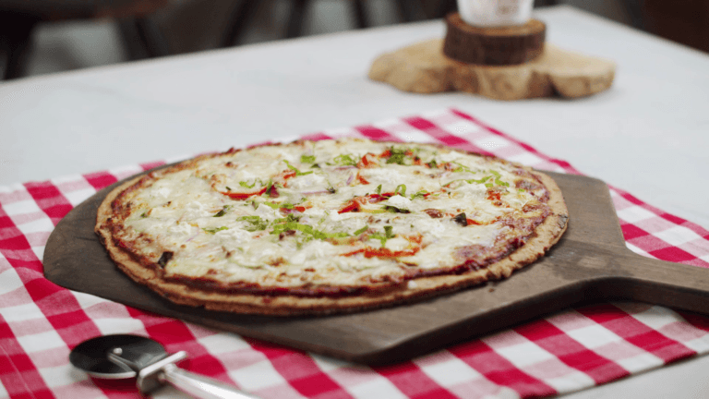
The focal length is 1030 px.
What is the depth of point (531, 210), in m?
0.692
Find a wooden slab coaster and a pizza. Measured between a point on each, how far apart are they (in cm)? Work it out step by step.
Wooden slab coaster: at (494, 78), depth ≈ 103.0 cm
Pizza: at (329, 223), depth ≈ 67.0 cm
Gap in the image plane ≈ 20.8 cm
Depth gap = 103.0 - 67.0 = 36.0 cm
Total distance = √(gap in the image plane² + depth gap²) = √(20.8² + 36.0²) = 41.6 cm
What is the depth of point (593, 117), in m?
0.995
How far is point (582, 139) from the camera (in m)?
0.944
